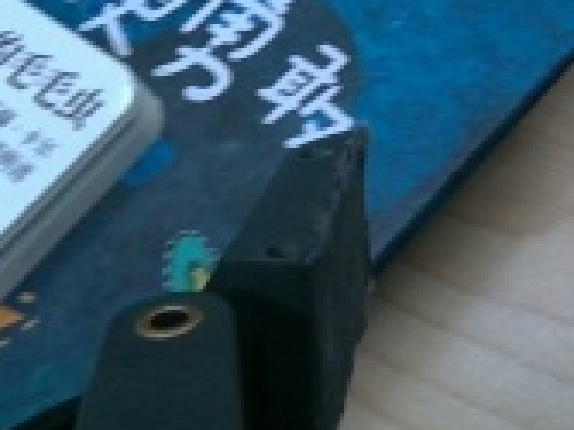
depth reading for the point at <534, 125> - 160 millimetres.
depth reading for the point at <448, 417> - 139 millimetres.
camera depth of the point at <8, 1> - 164 millimetres.
deeper object, the point at <67, 49> vs the point at <228, 325> - The point at <67, 49>.
